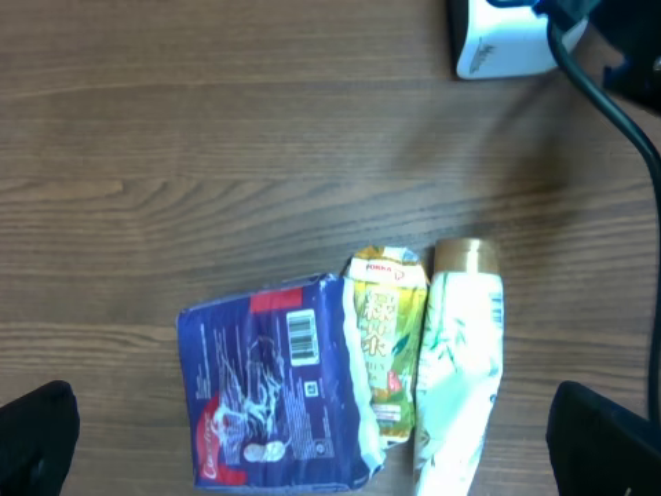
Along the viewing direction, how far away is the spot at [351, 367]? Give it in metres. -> ~0.280 m.
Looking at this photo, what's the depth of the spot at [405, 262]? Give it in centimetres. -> ~33.3 cm.
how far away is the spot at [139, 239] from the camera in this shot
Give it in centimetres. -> ~37.1 cm.
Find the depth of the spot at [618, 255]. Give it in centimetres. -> ~37.1 cm.
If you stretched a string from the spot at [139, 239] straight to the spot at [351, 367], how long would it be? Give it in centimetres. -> ~21.3 cm.
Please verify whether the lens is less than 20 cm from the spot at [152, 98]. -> No.
